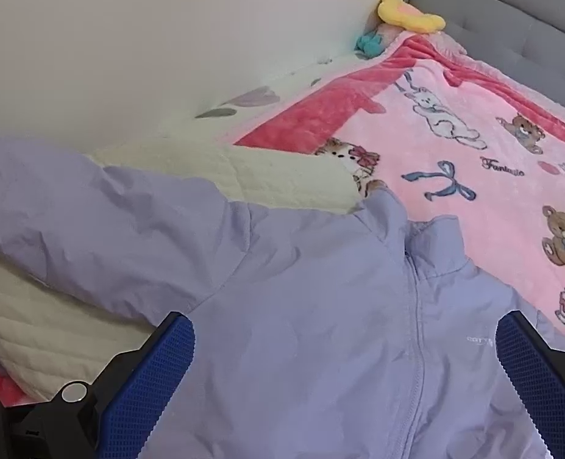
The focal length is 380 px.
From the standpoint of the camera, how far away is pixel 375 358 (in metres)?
0.366

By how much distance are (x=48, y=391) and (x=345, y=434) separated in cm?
29.9

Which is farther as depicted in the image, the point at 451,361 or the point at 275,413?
the point at 451,361

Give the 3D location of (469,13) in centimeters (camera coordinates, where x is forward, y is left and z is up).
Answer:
(130.8, -78.6, 95.5)

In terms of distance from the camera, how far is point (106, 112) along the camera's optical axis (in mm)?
659

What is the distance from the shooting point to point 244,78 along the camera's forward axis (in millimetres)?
965

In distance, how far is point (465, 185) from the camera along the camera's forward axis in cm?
76.2

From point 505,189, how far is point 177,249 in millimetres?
765

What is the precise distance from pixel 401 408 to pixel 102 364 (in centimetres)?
30.2

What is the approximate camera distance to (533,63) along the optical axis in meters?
1.234

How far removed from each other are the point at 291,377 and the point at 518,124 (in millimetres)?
1174

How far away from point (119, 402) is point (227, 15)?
0.876 m

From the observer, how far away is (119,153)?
0.577 meters

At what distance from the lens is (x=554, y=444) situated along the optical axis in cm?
6.3

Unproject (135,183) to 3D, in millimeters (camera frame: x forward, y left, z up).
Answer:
(384, 160, 48)

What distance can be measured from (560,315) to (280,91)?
890 millimetres

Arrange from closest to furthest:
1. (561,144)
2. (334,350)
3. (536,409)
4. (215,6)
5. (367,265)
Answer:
(536,409) → (334,350) → (367,265) → (215,6) → (561,144)

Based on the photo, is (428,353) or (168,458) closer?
(168,458)

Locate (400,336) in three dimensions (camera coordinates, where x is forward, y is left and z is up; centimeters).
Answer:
(39.6, -12.9, -12.1)

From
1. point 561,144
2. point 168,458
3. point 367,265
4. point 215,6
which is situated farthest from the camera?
point 561,144

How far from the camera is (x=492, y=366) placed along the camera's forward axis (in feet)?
1.338

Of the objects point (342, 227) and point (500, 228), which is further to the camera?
point (500, 228)

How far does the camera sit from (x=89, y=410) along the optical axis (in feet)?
0.232
